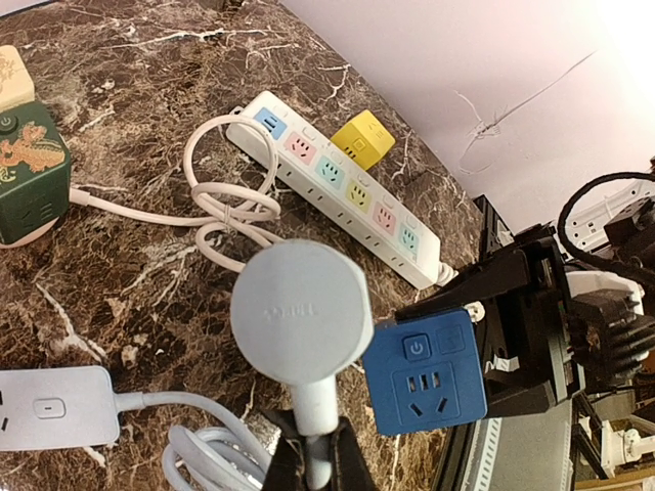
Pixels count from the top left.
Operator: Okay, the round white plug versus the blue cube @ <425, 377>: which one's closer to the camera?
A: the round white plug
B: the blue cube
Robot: A
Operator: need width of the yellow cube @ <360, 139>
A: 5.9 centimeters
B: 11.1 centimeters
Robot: A
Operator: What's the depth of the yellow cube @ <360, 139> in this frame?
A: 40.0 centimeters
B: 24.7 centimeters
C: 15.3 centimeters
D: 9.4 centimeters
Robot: A
